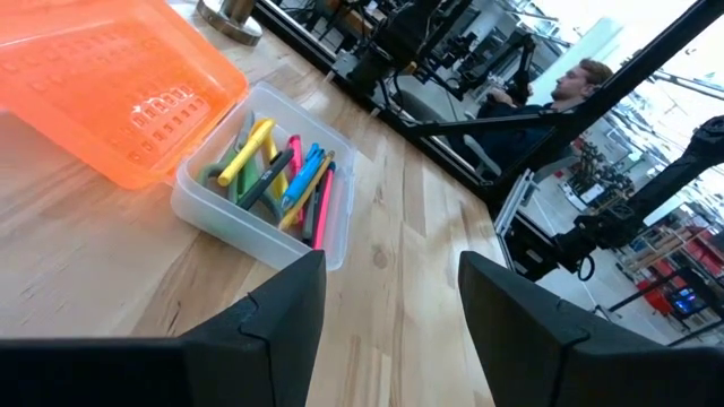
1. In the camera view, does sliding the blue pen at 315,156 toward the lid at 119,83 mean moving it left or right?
left
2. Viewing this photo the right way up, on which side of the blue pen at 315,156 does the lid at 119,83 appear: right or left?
left
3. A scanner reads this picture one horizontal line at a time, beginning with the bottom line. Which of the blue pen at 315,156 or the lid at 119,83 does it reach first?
the blue pen
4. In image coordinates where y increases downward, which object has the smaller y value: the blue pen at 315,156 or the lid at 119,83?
the lid
